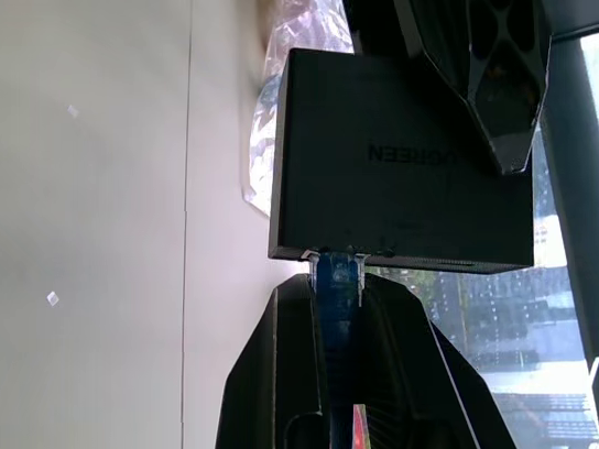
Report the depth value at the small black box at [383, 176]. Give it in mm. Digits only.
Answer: 97
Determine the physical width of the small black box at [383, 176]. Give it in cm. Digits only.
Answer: 5.9
